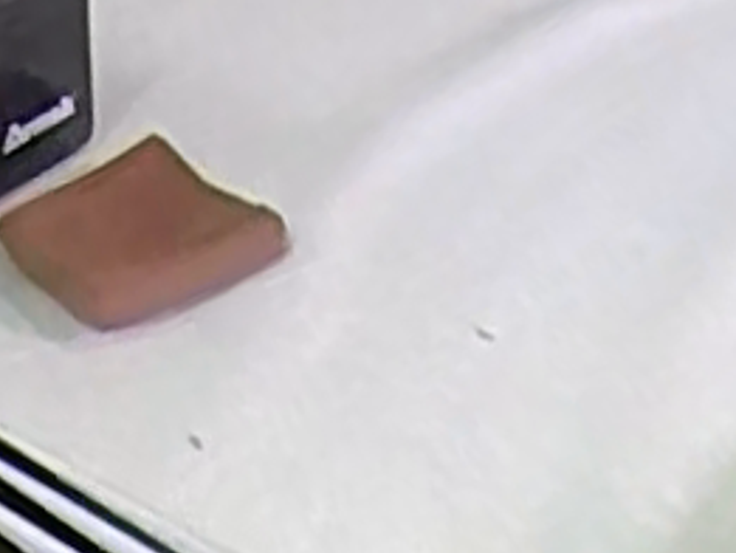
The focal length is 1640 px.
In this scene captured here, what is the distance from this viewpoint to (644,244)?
681mm

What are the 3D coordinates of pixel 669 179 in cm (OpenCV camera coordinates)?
(12.5, -4.1, 71.5)

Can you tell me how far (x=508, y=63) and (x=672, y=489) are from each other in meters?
0.293

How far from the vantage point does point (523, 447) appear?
585mm

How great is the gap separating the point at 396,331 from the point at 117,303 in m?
0.108

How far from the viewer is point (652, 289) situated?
65.8cm

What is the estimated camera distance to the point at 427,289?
648 millimetres

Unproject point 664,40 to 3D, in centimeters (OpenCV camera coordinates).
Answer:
(13.8, -11.1, 80.9)

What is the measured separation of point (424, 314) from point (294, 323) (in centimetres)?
5.0

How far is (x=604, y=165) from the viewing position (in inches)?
28.45

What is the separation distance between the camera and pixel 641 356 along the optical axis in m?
0.624

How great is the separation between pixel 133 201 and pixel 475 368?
14.9 cm

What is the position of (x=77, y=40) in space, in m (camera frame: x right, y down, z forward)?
(-0.122, -0.100, 0.685)

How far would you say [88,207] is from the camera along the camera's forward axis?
64.2cm

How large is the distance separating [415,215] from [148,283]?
0.120 m

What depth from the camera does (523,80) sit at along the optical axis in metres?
0.788

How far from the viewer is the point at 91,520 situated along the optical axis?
0.252 metres

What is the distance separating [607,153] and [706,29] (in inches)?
5.00
